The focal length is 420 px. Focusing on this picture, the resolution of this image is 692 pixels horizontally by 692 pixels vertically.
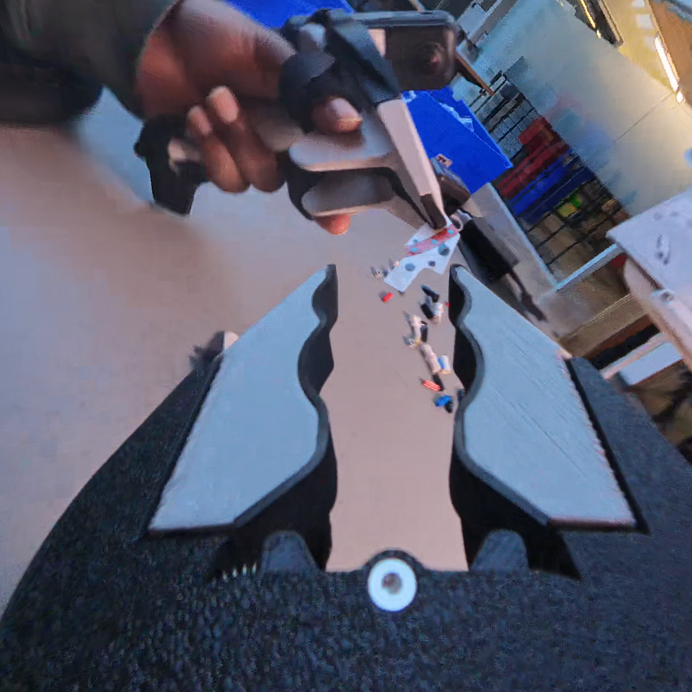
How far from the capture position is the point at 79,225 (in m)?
0.227

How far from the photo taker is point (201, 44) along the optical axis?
0.211 meters

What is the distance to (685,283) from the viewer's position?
382mm

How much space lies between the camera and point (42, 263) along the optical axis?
20.5 centimetres

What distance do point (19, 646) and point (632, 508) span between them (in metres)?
0.082

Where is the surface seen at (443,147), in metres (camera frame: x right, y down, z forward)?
(0.161, -0.323, 0.642)

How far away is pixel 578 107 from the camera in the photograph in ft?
13.553

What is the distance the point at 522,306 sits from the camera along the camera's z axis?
0.621 m

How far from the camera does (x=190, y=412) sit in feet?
0.281

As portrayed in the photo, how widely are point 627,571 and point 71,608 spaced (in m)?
0.072

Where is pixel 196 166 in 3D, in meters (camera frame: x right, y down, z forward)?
(-0.080, -0.100, 0.237)

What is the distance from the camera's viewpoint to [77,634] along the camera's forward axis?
5.8 centimetres

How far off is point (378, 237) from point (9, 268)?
1.025 ft

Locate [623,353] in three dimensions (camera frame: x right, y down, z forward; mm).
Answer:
(1325, 32, 1857)

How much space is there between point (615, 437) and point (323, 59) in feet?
0.673

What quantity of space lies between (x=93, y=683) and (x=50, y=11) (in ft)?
0.916

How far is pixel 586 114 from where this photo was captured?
404.2cm
